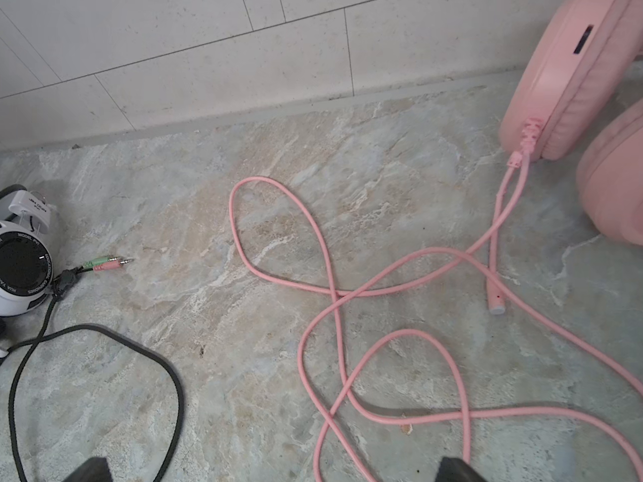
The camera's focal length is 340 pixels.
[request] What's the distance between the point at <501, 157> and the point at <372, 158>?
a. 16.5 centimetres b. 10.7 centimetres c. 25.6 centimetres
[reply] b
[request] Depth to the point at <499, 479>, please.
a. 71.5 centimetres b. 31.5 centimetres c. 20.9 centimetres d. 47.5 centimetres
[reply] c
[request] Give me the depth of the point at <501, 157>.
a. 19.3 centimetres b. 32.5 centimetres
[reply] b
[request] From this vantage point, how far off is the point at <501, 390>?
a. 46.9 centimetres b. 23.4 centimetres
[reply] b
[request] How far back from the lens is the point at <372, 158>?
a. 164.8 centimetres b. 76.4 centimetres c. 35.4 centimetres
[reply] c
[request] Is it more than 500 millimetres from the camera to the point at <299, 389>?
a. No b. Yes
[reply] a
